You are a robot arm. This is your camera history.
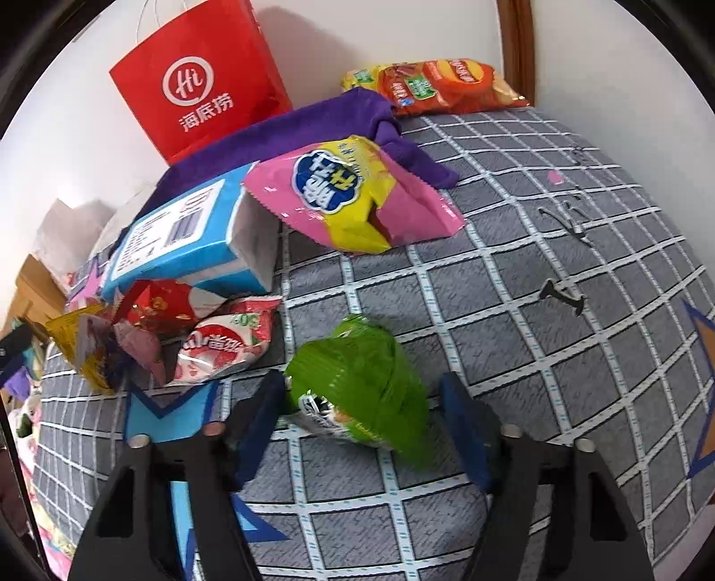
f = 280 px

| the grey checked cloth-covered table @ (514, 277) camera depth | 5.6 inches. |
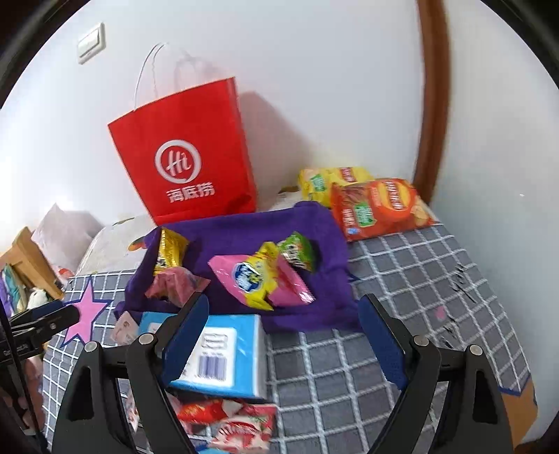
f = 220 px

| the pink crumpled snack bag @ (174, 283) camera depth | 10.3 inches. |
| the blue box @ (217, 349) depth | 7.3 inches. |
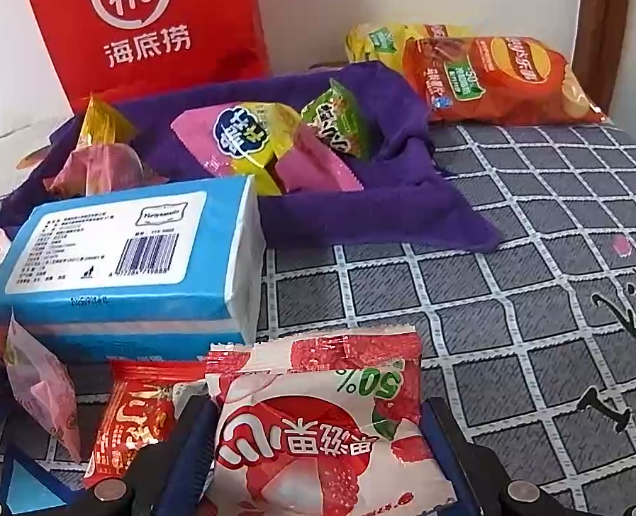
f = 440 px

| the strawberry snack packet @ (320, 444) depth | 3.7 inches. |
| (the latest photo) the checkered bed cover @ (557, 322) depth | 8.4 inches. |
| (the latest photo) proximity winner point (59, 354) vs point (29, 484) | Point (29, 484). |
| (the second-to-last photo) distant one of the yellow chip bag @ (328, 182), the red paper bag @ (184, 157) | The yellow chip bag. |
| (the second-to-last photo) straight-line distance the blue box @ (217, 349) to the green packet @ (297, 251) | 6.6 inches. |
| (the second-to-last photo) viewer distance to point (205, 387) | 6.3 inches. |
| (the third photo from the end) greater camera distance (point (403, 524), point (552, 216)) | Point (552, 216). |
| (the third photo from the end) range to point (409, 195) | 5.7 inches. |
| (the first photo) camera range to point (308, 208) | 5.6 inches. |
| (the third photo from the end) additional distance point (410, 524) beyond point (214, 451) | 1.0 inches. |
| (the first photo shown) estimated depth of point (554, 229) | 6.0 inches. |
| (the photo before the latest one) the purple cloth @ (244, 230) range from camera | 15.0 inches. |
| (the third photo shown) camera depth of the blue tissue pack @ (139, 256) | 7.8 inches. |
